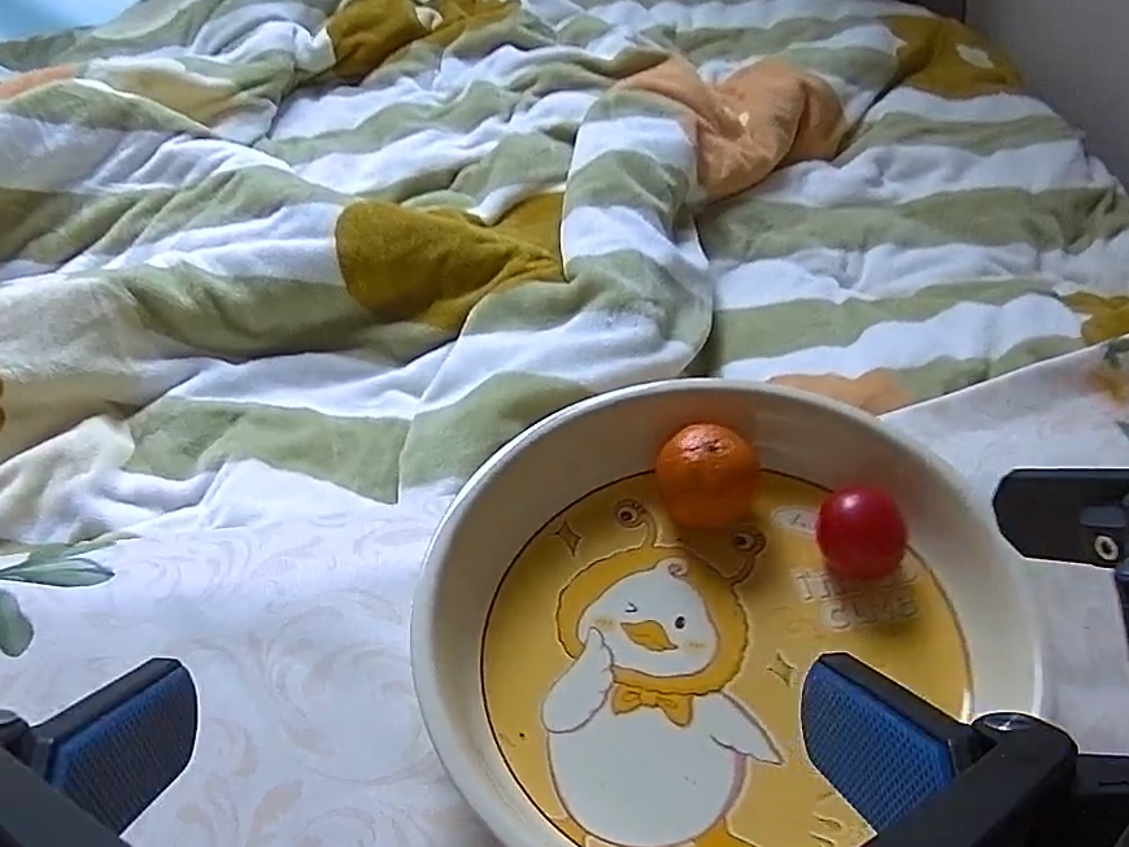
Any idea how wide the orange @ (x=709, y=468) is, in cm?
3.5 cm

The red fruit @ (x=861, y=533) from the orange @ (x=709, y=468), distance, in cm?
5.5 cm

